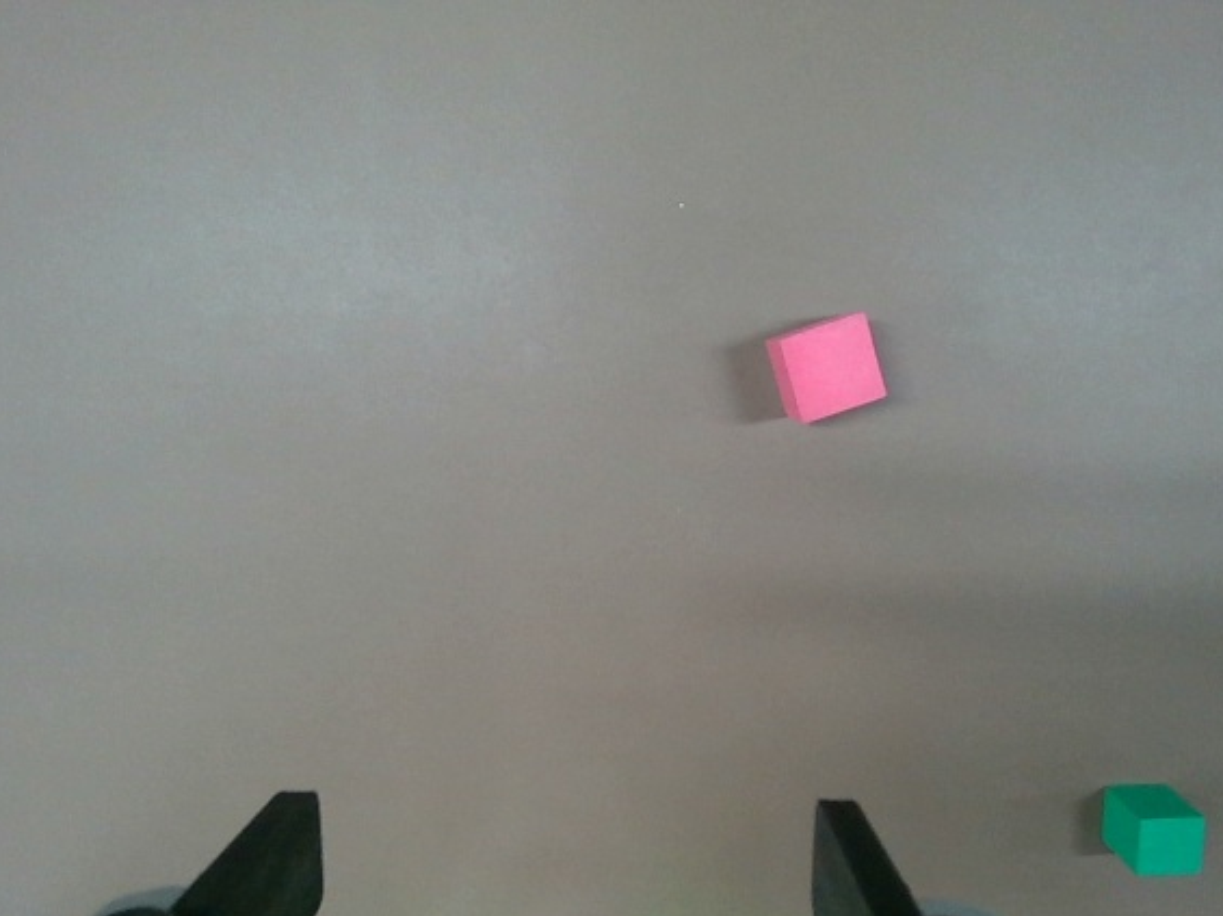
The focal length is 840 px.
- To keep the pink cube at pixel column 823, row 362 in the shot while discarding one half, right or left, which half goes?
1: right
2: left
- 2
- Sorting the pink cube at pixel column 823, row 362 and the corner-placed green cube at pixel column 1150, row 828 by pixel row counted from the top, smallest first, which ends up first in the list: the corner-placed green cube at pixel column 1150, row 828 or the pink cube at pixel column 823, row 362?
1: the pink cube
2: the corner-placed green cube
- 1
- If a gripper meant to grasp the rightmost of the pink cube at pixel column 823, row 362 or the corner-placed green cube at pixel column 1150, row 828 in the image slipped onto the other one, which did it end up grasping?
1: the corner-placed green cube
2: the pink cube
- 2
